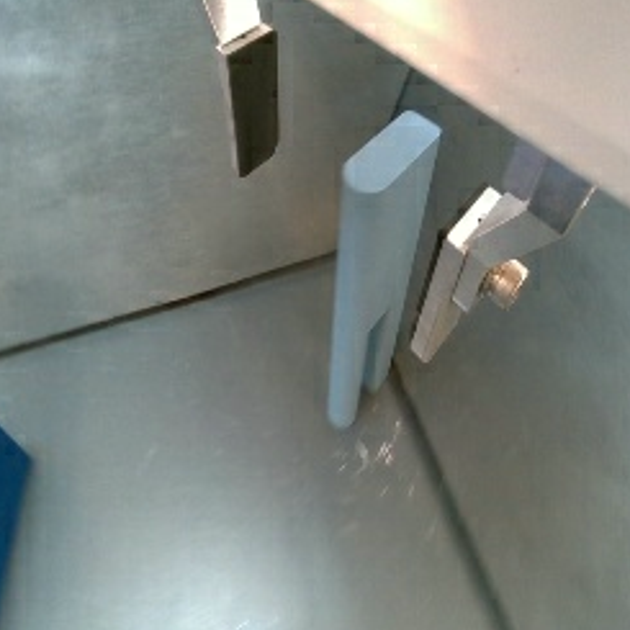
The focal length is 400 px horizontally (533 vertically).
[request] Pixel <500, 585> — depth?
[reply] 21.7 centimetres.
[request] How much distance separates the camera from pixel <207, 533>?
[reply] 24.0 centimetres.
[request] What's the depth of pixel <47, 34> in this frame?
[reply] 27.4 centimetres.
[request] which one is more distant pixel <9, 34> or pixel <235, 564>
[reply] Pixel <9, 34>.
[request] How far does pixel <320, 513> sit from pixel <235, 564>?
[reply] 5.5 centimetres.
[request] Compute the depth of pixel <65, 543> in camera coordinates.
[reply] 23.4 centimetres.
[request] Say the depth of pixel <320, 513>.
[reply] 24.8 centimetres.
